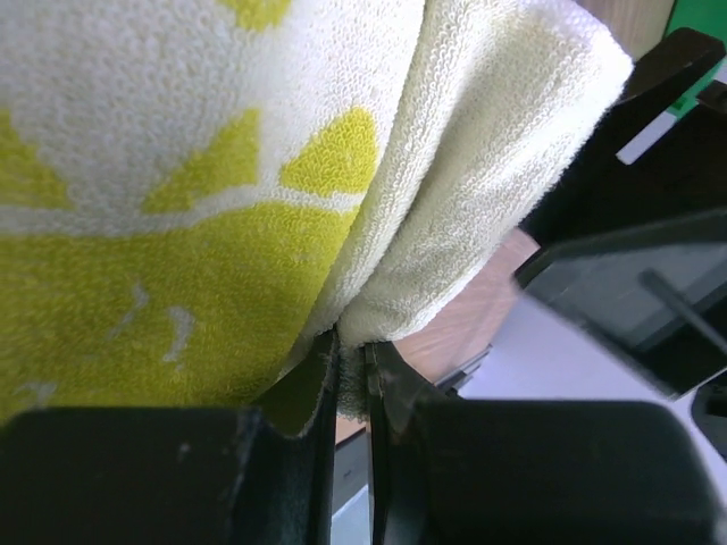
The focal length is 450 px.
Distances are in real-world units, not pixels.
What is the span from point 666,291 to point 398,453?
0.117m

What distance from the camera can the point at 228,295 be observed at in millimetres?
114

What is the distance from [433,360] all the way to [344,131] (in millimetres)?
340

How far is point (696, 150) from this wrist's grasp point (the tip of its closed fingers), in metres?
0.152

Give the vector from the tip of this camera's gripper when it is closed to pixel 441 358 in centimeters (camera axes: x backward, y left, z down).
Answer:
(-30.5, -8.1, 6.6)

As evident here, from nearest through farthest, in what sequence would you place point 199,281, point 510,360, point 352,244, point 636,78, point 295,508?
point 295,508 < point 199,281 < point 352,244 < point 636,78 < point 510,360

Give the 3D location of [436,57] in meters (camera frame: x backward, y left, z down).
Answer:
(-0.110, -0.018, -0.054)

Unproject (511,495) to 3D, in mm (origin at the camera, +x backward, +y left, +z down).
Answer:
(-30, -10, 15)

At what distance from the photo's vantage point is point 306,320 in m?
0.142

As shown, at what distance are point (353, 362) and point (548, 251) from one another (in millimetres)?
66

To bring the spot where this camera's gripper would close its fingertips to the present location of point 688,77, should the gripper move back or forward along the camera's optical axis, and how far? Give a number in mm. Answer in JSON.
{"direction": "forward", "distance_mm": 23}

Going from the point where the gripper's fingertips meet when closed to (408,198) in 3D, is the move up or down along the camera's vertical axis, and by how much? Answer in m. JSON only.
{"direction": "up", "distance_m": 0.041}

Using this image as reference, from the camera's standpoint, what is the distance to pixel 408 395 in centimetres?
8.3

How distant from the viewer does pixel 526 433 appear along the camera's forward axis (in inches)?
1.29

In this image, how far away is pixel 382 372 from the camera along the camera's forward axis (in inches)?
3.77

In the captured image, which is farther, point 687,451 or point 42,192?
point 42,192

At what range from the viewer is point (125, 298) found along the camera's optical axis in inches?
3.64

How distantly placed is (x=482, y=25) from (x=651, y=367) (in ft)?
0.393

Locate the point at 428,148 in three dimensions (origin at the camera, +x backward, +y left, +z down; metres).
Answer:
(-0.125, -0.018, -0.036)

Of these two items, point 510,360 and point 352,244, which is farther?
point 510,360

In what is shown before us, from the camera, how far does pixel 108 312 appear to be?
9.1 centimetres

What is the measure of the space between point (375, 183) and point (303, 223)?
0.025 metres

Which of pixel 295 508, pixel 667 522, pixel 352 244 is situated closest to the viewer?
pixel 667 522

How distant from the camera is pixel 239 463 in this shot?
0.031 m

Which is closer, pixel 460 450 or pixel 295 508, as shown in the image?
pixel 460 450

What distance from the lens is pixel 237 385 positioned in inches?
5.19

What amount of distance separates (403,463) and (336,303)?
9.9 cm
